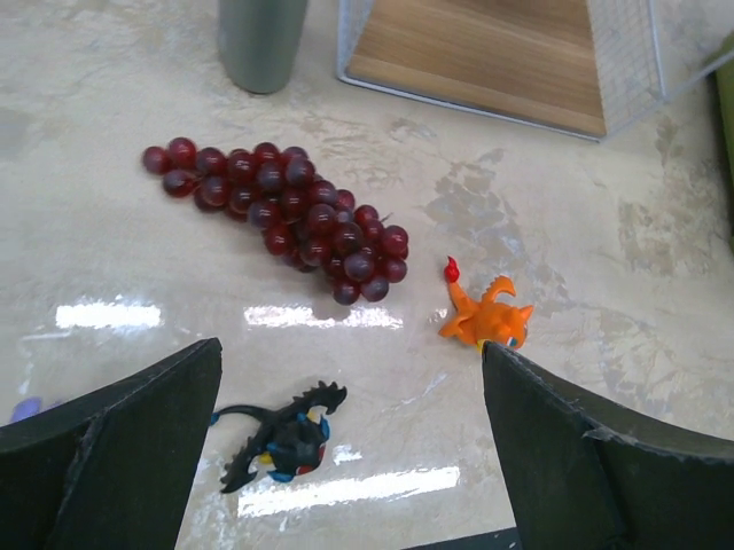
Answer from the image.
> Please check if the fingers are aligned to the grey-green bottle located at 260,31 within 2 inches.
no
> need to line the fingers up with the orange creature located at 485,320, which way, left or right?
right
> Distance from the jaw tips to the grey-green bottle located at 260,31 along the approach axis in inches?
9.8
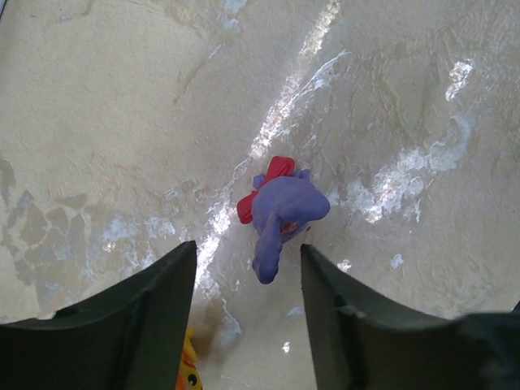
> Please check if the fingers are aligned to the red bow located at 280,166 within 2 inches.
yes
> Distance from the jaw tips to the red bow located at 280,166 along the approach axis in inches?
1.7
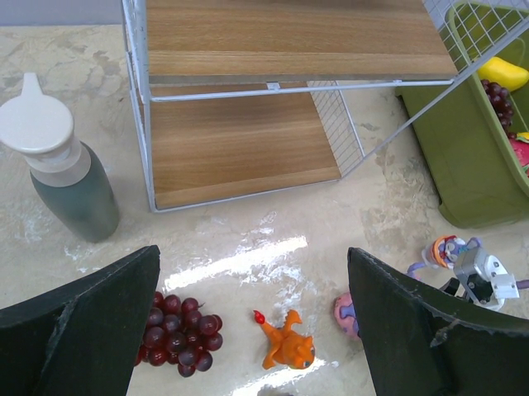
> Distance from the jaw tips to the white cap located at 35,120 along the approach axis in inches?
4.4
